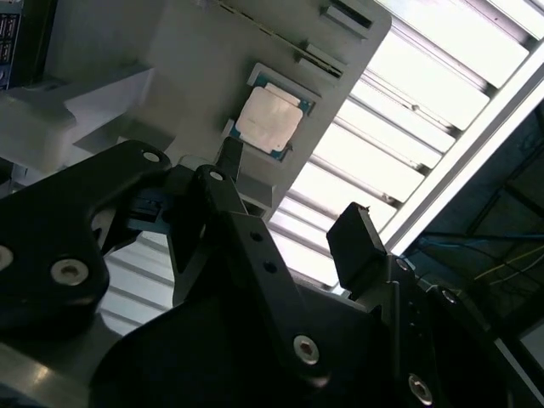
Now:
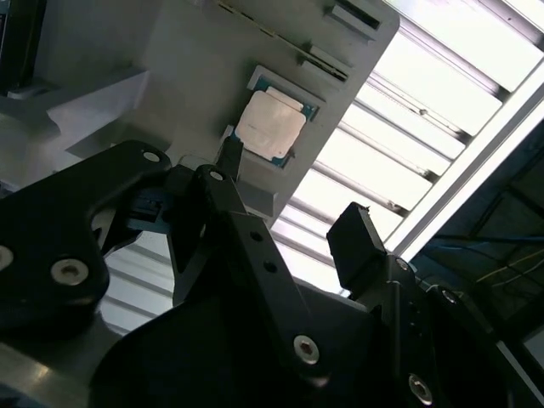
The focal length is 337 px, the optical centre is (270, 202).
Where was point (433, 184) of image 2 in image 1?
[425, 176]
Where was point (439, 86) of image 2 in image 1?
[429, 82]
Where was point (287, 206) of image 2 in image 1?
[286, 198]
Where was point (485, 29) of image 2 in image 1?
[473, 28]
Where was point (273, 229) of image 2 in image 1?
[271, 220]
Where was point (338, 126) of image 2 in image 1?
[334, 120]
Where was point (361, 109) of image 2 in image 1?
[356, 104]
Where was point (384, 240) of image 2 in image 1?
[379, 232]
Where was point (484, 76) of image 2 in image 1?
[473, 73]
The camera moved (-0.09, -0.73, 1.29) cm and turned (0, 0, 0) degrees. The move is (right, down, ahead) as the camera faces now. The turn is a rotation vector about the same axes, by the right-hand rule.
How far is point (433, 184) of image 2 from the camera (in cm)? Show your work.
Same point in image 1: (425, 176)
Lens distortion: small
With the camera's turn undone = (425, 176) rotated by (0, 0, 0) degrees = (425, 176)
Shift in x = 425 - 433 = -8 px, too small to triangulate
Depth: about 29.3 cm
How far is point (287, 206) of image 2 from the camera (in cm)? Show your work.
Same point in image 1: (286, 198)
Lens distortion: small
With the camera's turn undone = (286, 198) rotated by (0, 0, 0) degrees = (286, 198)
Shift in y = 198 - 206 = -8 px, too small to triangulate
Depth: about 30.3 cm
